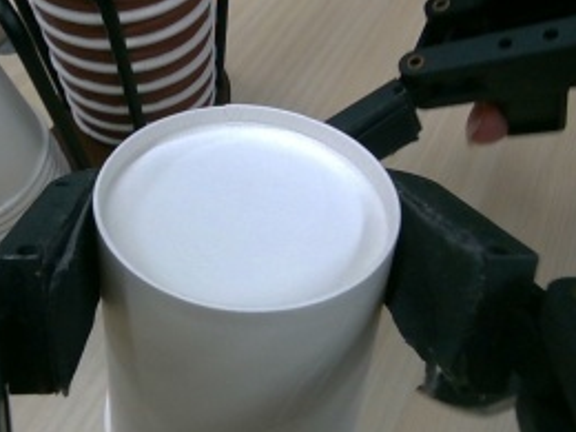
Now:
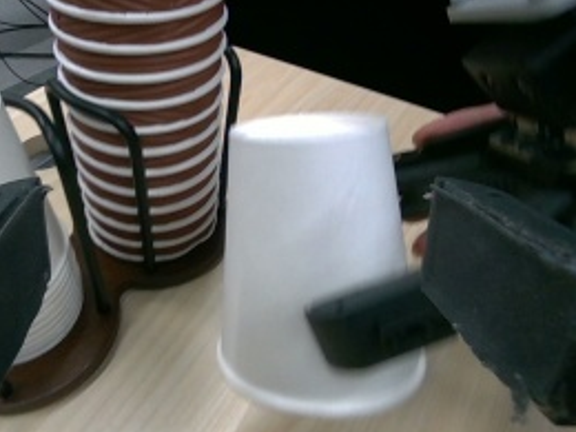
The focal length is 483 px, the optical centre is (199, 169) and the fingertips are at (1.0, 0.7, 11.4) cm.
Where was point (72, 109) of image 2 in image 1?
out of view
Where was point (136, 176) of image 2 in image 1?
[115, 47]
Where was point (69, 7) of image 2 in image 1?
out of view
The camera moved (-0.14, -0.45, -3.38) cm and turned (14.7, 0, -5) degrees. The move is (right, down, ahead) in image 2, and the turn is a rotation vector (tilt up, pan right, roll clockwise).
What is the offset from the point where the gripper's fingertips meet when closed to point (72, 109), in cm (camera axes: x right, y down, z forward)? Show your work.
In image 1: out of view, so can't triangulate
Estimated depth ≈ 24.7 cm
Right of the camera = (x − centre x) × depth / focal length = (72 − 199) × 24.7 / 483 = -6.5 cm
Down from the camera = (y − centre y) × depth / focal length = (109 − 169) × 24.7 / 483 = -3.1 cm
From the fingertips = (right, down, depth) − fingertips = (-6.5, -3.1, 24.7) − (1.0, 0.7, 11.4) = (-7.5, -3.8, 13.3) cm
Between the fingers? no
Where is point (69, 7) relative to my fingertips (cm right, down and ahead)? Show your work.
In image 1: out of view, so can't triangulate
Estimated depth ≈ 20.5 cm
Right of the camera = (x − centre x) × depth / focal length = (69 − 199) × 20.5 / 483 = -5.5 cm
Down from the camera = (y − centre y) × depth / focal length = (7 − 169) × 20.5 / 483 = -6.9 cm
From the fingertips = (right, down, depth) − fingertips = (-5.5, -6.9, 20.5) − (1.0, 0.7, 11.4) = (-6.5, -7.6, 9.1) cm
Between the fingers? no
